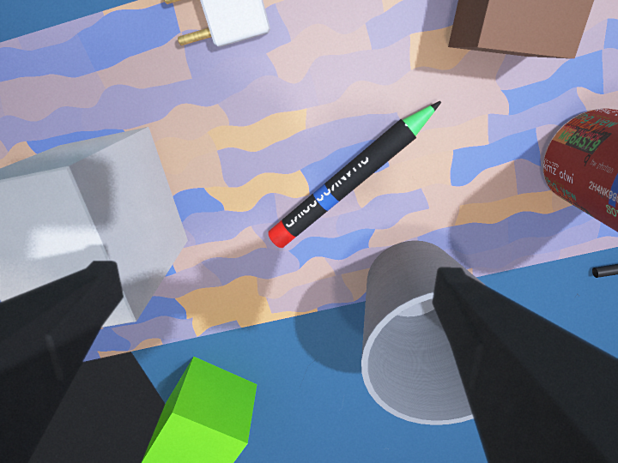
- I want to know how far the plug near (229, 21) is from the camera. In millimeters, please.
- The plug near (229, 21) is at a depth of 203 millimeters.
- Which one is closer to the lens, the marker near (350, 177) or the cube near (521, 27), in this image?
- Between the marker near (350, 177) and the cube near (521, 27), the lens is nearest to the cube.
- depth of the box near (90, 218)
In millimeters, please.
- Relative to the camera, the box near (90, 218) sits at a depth of 165 millimeters.
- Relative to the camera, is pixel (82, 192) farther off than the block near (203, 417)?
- No.
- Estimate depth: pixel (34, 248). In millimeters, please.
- Relative to the camera, pixel (34, 248) sits at a depth of 170 millimeters.
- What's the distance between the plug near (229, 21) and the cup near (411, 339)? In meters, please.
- A string stretched from the plug near (229, 21) to the cup near (411, 339) would measure 0.205 meters.
